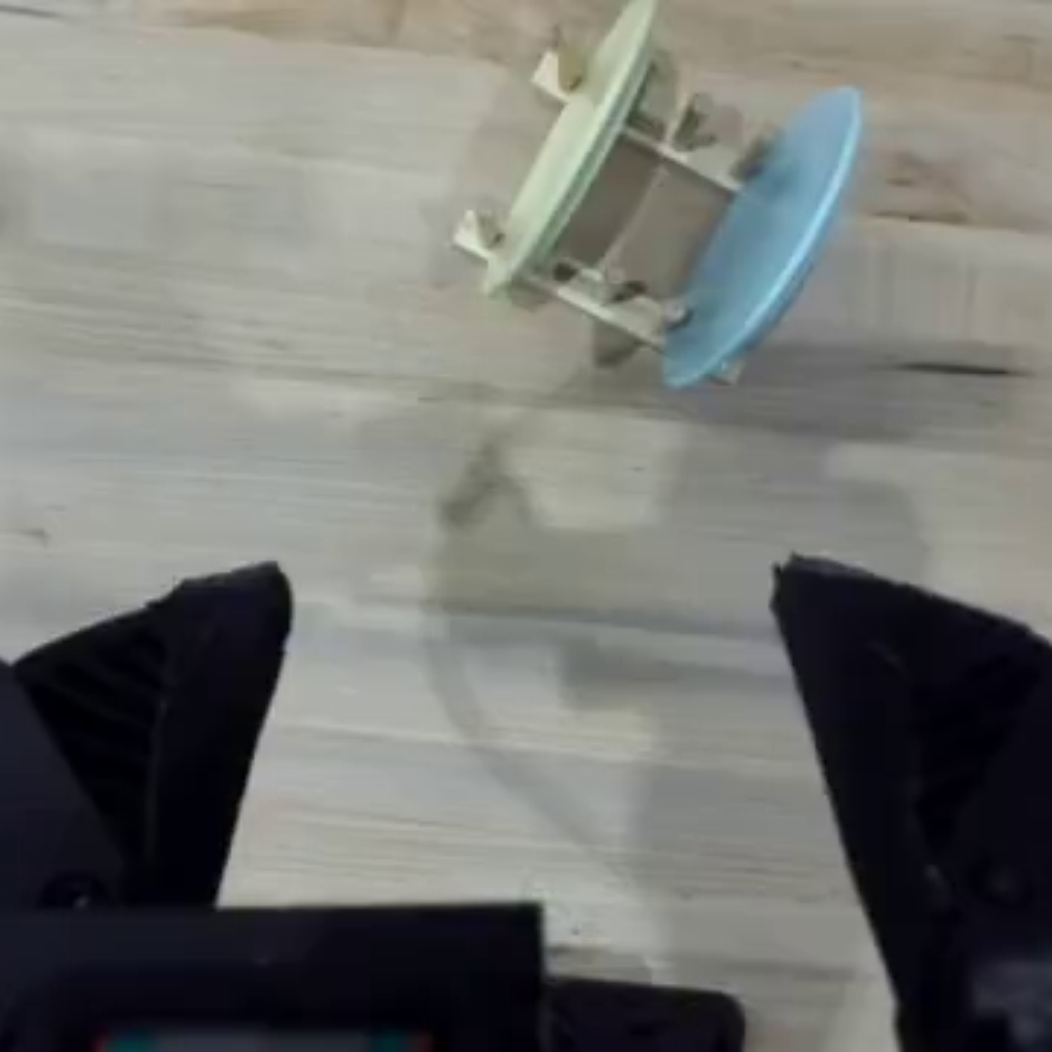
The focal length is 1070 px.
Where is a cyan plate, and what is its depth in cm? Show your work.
Pixel: (755, 264)
Edges: (688, 383), (853, 90)
Span in pixels = sqrt((853 - 688)**2 + (383 - 90)**2) = 336 px
Actual span ~ 10.6 cm
Distance = focal length * actual span / span in pixels = 1070 * 10.6 / 336 = 33.8 cm
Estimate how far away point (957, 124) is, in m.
0.433
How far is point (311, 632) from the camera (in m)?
0.450
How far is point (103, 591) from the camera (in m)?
0.449
